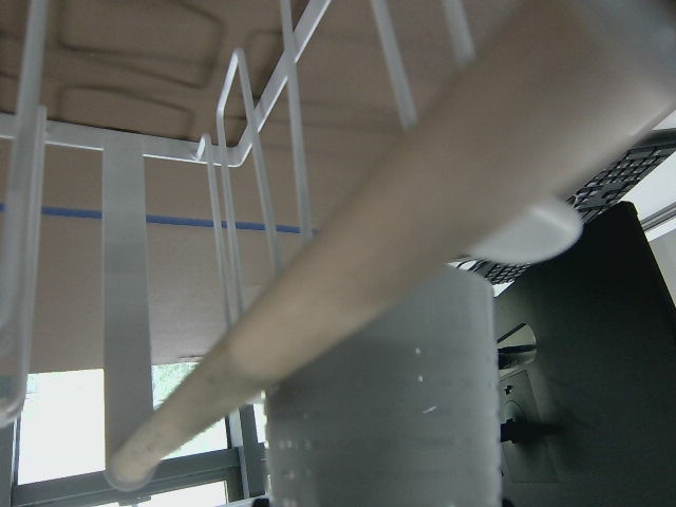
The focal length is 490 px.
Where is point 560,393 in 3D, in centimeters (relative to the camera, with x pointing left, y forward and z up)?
(-22.6, 49.9, -14.5)

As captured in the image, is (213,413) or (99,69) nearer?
(213,413)

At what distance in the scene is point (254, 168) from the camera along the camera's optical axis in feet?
1.058

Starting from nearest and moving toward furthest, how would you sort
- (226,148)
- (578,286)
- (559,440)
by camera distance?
(226,148), (578,286), (559,440)

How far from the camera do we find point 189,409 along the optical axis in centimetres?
11.1

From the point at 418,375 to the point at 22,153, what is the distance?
107mm

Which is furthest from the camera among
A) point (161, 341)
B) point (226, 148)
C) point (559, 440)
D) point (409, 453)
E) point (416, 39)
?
point (161, 341)

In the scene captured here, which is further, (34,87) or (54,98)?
(54,98)

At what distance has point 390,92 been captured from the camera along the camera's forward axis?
0.928 ft

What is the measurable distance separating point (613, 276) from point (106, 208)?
0.400 meters

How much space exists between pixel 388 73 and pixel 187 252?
0.756 feet

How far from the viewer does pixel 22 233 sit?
116 mm

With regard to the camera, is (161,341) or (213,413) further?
(161,341)

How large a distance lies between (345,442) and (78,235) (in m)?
0.317

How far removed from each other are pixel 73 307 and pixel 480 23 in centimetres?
42.2

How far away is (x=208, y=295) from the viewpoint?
0.501 metres

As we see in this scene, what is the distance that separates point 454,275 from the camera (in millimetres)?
113

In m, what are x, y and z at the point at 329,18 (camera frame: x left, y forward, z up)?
(0.005, 0.229, 0.109)

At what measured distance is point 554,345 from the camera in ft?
1.663

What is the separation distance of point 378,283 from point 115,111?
0.242 m

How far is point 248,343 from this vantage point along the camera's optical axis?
0.264 feet

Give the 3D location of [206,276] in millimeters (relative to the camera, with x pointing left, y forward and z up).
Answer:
(125, 459, -23)

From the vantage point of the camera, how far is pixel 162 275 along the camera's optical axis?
1.438 feet
